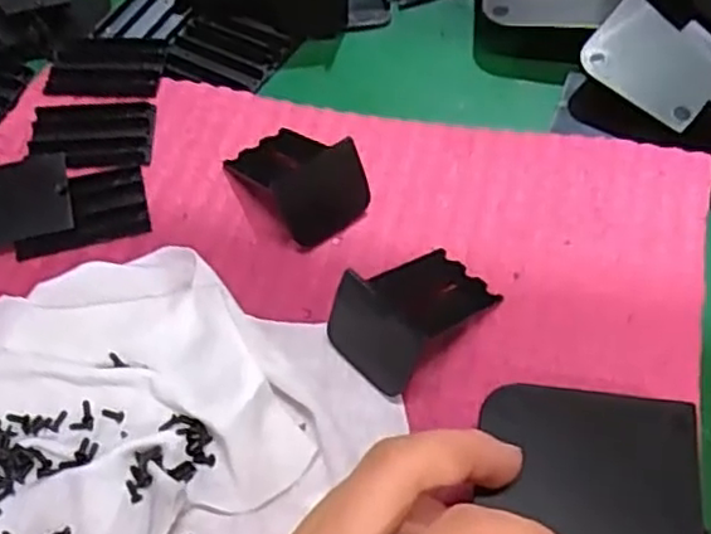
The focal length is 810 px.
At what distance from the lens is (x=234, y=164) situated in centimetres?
35.2

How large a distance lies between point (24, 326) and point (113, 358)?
0.04 meters

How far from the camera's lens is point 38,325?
29.5cm

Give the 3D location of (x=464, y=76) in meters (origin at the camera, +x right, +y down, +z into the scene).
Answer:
(0.053, -0.092, 0.390)

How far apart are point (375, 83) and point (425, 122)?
0.131ft

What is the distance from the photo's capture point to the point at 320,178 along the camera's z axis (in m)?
0.32

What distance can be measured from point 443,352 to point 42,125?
8.20 inches

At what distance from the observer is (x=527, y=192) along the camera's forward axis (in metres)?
0.34

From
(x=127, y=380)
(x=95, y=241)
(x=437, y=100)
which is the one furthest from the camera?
(x=437, y=100)

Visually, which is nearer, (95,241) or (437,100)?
(95,241)

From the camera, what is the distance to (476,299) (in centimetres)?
30.9

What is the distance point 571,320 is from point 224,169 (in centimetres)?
15.9

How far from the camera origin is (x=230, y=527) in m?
0.26

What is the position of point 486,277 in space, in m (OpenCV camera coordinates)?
(0.051, 0.004, 0.314)

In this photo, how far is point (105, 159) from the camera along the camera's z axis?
0.35 meters

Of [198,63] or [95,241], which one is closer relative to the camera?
[95,241]

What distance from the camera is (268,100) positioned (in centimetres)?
37.4

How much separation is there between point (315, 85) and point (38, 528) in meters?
0.23

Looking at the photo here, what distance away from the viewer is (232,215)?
1.105 ft

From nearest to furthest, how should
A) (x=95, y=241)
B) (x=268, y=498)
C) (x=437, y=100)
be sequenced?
(x=268, y=498)
(x=95, y=241)
(x=437, y=100)

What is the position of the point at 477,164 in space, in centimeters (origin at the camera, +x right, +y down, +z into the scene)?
(5.2, -4.4, 34.5)

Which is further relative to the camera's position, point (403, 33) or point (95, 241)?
point (403, 33)

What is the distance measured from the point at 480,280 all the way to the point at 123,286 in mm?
136
